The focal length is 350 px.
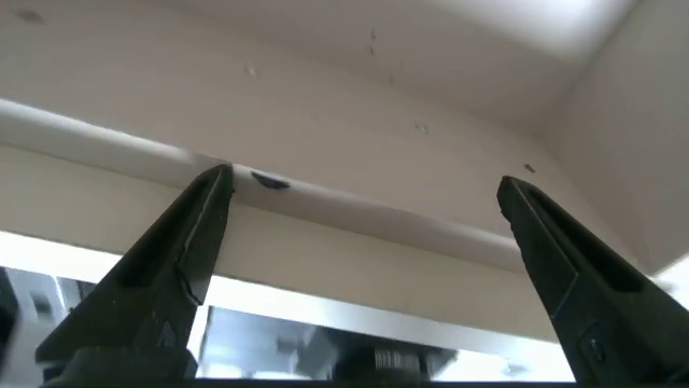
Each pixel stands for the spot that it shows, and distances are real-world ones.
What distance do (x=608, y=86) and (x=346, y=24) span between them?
156 mm

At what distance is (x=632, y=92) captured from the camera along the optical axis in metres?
0.18

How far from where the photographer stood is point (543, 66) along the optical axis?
0.747 ft

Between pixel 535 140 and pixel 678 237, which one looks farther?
pixel 535 140

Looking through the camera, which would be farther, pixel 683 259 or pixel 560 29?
pixel 560 29

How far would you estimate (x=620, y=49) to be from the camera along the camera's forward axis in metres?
0.20

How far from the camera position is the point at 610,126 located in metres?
0.19

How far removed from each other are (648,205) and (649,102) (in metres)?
0.05

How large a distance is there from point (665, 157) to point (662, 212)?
26 mm

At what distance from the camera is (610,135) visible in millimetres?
189

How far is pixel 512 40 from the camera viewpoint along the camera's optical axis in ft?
0.72

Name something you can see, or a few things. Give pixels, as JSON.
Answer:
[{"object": "drawer panel", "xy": [356, 210]}]

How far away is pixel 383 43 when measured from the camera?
0.22 m

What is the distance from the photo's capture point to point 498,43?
22.1 cm

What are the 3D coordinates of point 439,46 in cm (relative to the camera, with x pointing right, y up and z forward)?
(6.1, 9.2, 22.2)

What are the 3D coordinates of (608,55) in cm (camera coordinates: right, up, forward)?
(15.5, 8.0, 20.3)

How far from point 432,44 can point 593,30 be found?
0.10 m
